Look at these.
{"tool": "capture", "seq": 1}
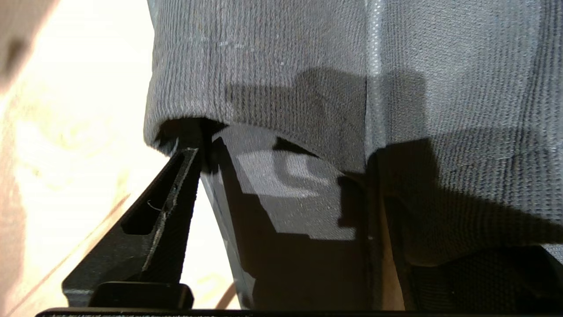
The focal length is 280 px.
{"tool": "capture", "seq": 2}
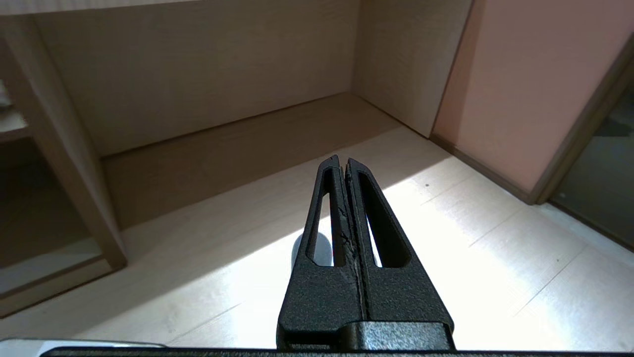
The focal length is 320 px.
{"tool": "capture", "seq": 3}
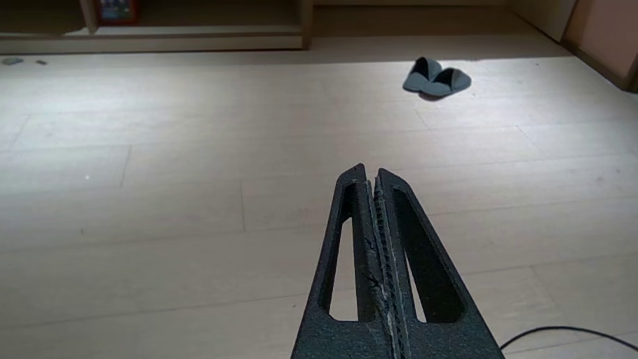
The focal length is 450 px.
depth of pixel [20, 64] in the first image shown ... 7 inches
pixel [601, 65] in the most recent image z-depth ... 73 inches
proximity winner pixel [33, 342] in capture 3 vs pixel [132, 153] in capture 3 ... pixel [33, 342] in capture 3
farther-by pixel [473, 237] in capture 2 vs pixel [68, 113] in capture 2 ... 7 inches
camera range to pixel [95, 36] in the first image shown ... 6 inches
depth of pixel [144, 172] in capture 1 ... 7 inches
